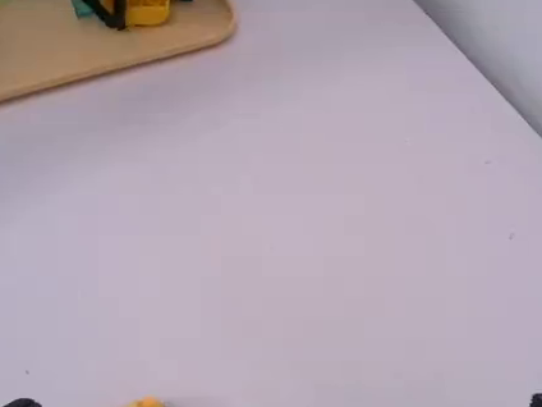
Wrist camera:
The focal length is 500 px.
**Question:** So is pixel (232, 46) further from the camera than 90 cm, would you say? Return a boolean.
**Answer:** False

